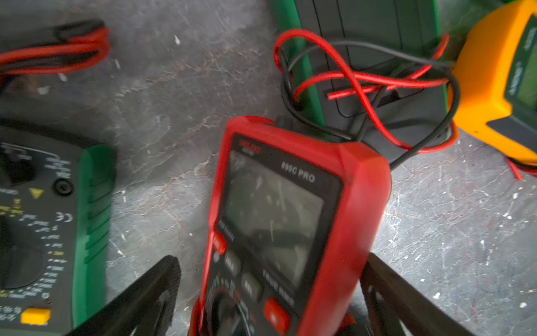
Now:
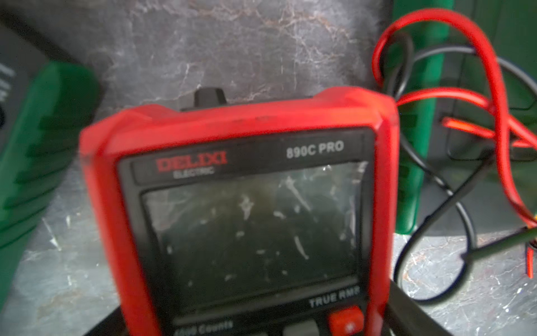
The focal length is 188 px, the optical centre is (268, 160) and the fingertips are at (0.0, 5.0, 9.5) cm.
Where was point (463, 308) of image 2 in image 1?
[456, 227]
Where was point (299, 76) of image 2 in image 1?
[231, 94]
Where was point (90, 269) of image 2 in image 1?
[145, 264]
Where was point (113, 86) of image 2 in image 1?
[120, 147]
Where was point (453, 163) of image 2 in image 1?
[351, 120]
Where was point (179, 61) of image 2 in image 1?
[152, 117]
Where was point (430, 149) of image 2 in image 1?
[325, 117]
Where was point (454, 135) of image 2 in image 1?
[340, 100]
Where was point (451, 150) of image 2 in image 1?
[342, 108]
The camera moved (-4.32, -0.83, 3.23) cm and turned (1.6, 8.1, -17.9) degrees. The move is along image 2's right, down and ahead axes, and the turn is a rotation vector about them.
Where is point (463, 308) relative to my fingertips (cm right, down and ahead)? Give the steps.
Same point in image 1: (456, 227)
Lens distortion: small
With the camera's turn undone = (456, 227) rotated by (-1.6, -8.1, 17.9) degrees = (385, 271)
Shift in x = 385 − 463 = -78 px
Pixels from centre = 385 − 268 = 117 px
Depth = (focal length × move right − pixels from centre × move ahead) / shift = (188 × (-4.32) − 117 × 3.23) / (-78) = (-812.16 − 377.91) / (-78) = -1190.07 / (-78) = 15.3 cm
Right of the camera ≈ 15.9 cm
Down from the camera ≈ 11.3 cm
Offset = (right, down, depth) − fingertips = (15.9, 11.3, 15.3) − (0.0, 5.0, 9.5) = (15.9, 6.3, 5.8) cm
Is that point where the fingertips would close? no
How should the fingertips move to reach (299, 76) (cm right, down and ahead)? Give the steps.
Same point in image 1: (231, 94)
Lens distortion: small
With the camera's turn undone = (231, 94) rotated by (-1.6, -8.1, 17.9) degrees = (226, 85)
Shift in x = 226 − 299 = -73 px
Pixels from centre = 226 − 268 = -42 px
Depth = (focal length × move right − pixels from centre × move ahead) / shift = (188 × (-4.32) − (-42) × 3.23) / (-73) = (-812.16 − (-135.66)) / (-73) = -676.5 / (-73) = 9.3 cm
Right of the camera ≈ 1.5 cm
Down from the camera ≈ -3.9 cm
Offset = (right, down, depth) − fingertips = (1.5, -3.9, 9.3) − (0.0, 5.0, 9.5) = (1.5, -8.9, -0.2) cm
Is that point where the fingertips would close? no
